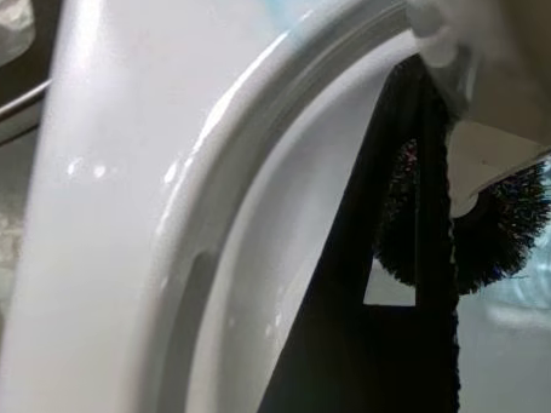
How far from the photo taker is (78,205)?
26.8 cm

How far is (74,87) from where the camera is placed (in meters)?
0.271

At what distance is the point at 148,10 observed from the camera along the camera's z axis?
0.882ft

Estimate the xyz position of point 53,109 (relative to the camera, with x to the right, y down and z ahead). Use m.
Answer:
(-0.071, -0.033, 0.273)

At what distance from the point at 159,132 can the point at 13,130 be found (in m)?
0.182

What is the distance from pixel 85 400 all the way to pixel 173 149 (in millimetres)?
81

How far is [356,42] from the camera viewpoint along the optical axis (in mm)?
291

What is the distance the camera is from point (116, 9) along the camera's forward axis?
271mm

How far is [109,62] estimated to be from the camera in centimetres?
27.0

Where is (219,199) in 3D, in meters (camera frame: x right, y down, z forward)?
(-0.019, -0.003, 0.284)

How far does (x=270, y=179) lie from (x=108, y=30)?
0.086 m

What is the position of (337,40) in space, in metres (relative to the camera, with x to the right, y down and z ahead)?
(0.022, -0.060, 0.278)

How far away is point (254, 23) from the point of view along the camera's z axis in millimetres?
262

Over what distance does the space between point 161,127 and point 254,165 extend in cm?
4.6

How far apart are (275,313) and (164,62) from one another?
130 mm

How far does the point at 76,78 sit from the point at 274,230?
4.17 inches

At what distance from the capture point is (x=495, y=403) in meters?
0.378

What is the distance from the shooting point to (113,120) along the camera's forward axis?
268 millimetres
